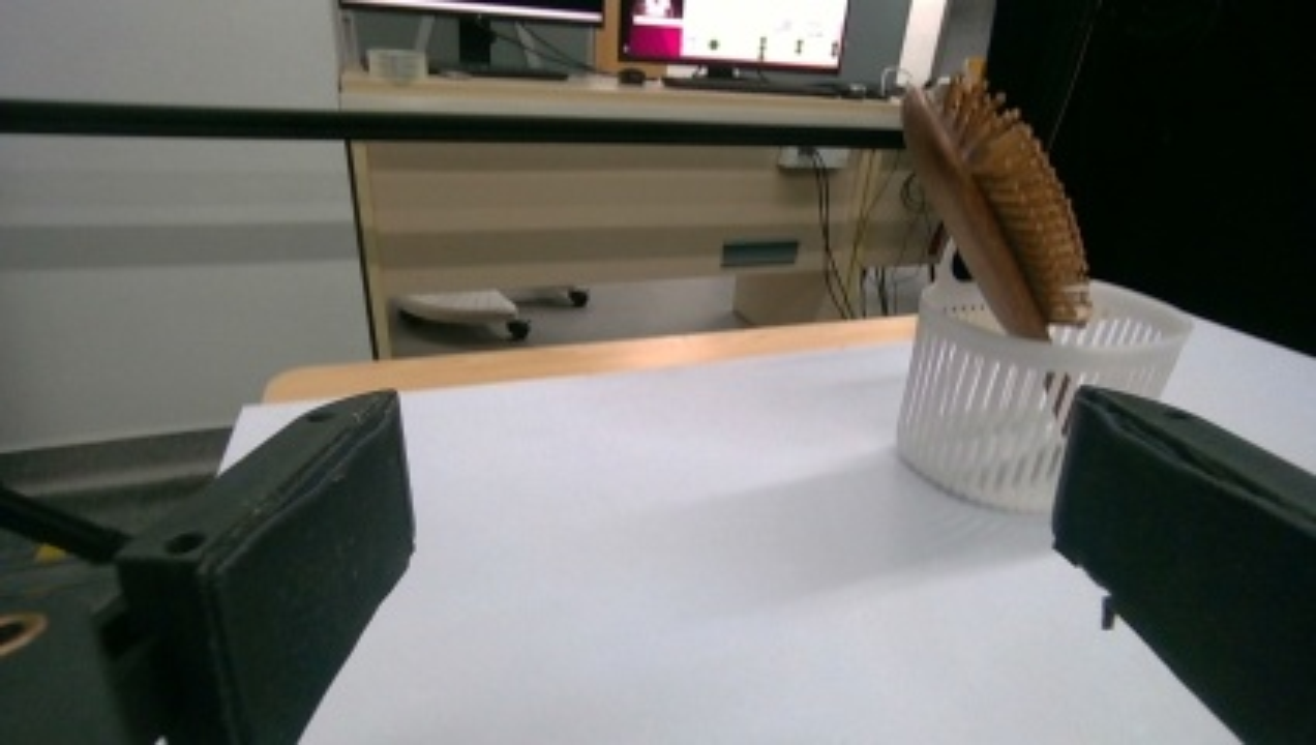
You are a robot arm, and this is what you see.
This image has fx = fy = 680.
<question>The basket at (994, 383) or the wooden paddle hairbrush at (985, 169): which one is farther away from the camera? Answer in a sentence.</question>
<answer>Out of the basket at (994, 383) and the wooden paddle hairbrush at (985, 169), the one further from the camera is the basket.</answer>
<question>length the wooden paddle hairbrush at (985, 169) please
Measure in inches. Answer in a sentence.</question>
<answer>Along its longest axis, the wooden paddle hairbrush at (985, 169) measures 4.3 in.</answer>
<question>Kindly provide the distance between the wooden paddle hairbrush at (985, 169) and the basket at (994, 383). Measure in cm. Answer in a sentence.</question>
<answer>The wooden paddle hairbrush at (985, 169) and the basket at (994, 383) are 10.3 cm apart.</answer>
